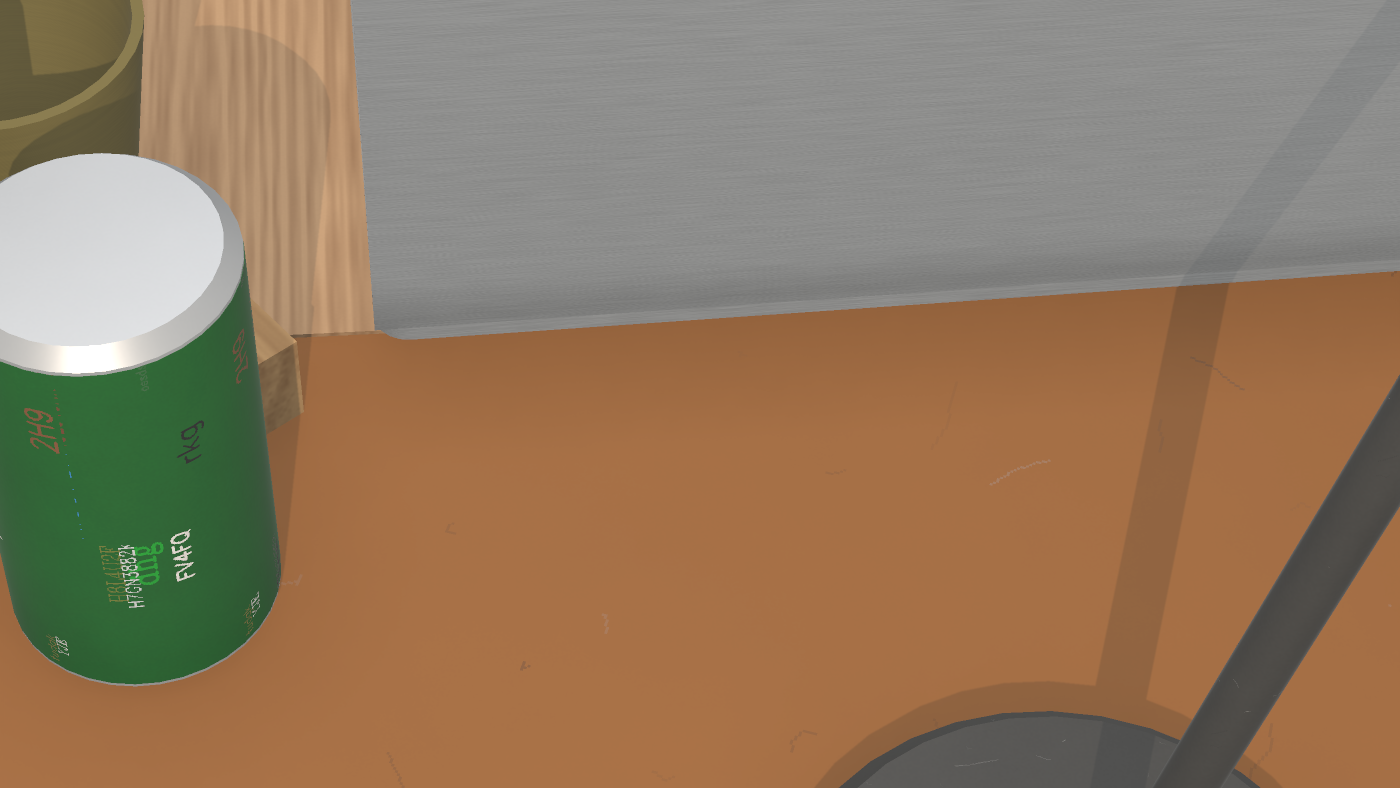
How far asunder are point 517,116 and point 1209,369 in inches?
9.16

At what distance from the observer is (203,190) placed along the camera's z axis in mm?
650

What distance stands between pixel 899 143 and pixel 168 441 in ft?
0.600

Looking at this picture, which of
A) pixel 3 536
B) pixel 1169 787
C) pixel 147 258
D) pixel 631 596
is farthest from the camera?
pixel 631 596

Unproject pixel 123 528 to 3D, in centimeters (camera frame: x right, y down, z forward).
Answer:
(-12.9, 3.0, 65.9)

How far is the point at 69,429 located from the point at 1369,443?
0.279 metres

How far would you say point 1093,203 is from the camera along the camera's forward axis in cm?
74.1

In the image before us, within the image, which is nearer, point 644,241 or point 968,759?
point 968,759

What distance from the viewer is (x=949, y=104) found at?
66.9 centimetres

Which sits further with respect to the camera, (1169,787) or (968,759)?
(968,759)

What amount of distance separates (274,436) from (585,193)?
0.121 meters

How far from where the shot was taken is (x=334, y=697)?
710mm

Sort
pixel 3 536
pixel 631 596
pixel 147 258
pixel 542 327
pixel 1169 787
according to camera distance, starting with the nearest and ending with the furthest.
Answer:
pixel 1169 787 < pixel 147 258 < pixel 3 536 < pixel 631 596 < pixel 542 327

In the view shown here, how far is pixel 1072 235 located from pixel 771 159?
108 mm

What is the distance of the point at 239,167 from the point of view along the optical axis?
32.48 inches

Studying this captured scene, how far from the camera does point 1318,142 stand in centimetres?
71.6

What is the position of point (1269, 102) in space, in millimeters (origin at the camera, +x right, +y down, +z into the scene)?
(133, -68, 688)

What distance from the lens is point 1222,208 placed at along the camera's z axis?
0.754 meters

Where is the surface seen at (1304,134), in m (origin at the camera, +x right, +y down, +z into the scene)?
(0.146, -0.063, 0.710)

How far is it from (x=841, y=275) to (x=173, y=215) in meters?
0.200

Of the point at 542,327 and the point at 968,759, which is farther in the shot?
the point at 542,327

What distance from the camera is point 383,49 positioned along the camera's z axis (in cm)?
60.9

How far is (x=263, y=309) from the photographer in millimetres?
790
